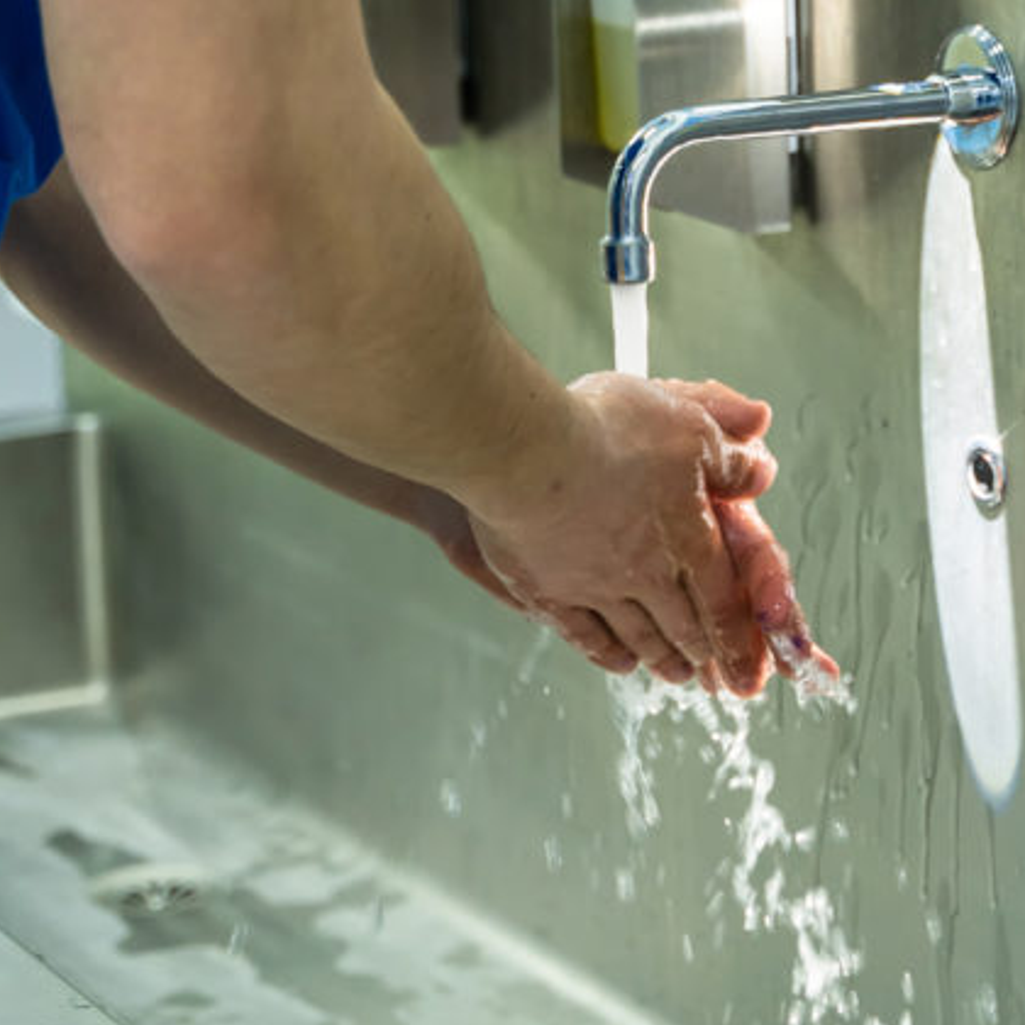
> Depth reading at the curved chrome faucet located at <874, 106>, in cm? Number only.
212
